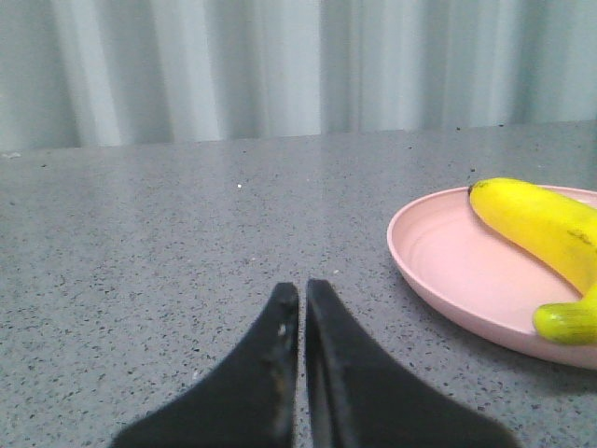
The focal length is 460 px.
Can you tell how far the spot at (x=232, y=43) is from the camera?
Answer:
66.3 cm.
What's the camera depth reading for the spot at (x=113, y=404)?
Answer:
21.5 cm.
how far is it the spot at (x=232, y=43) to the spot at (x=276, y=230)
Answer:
38.4 cm.
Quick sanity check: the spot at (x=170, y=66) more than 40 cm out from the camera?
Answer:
Yes.
